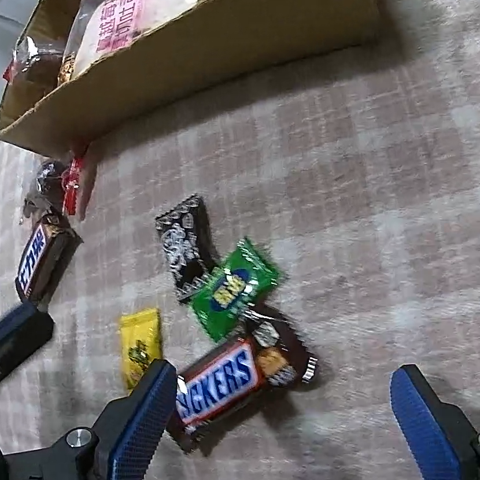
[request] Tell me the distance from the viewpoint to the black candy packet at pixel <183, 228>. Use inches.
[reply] Roughly 6.7 inches
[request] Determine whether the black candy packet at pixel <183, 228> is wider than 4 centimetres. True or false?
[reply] False
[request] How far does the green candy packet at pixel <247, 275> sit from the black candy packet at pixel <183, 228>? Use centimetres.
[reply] Roughly 4.4 centimetres
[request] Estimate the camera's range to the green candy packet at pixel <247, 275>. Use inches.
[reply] Roughly 6.1 inches
